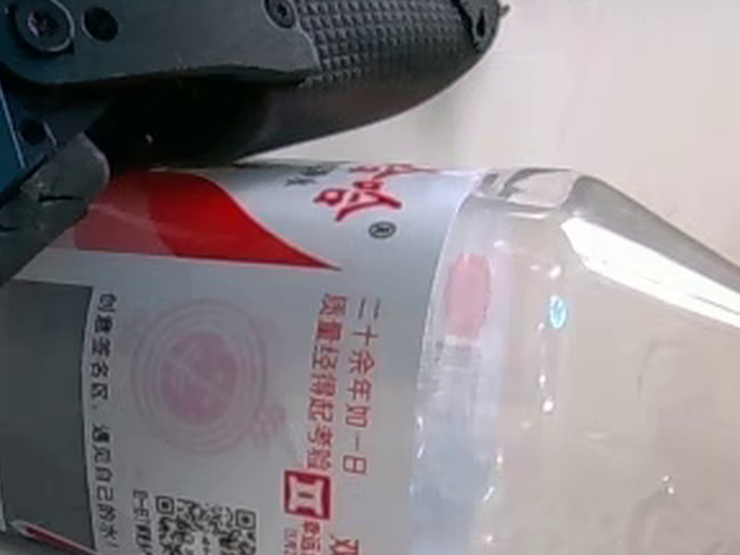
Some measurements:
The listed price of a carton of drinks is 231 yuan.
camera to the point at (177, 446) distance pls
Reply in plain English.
Estimated at 3.6 inches.
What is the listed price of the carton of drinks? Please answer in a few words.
231 yuan
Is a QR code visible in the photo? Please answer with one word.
Yes
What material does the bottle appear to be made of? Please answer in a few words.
Clear plastic
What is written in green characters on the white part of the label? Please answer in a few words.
The characters are red and black, not green.
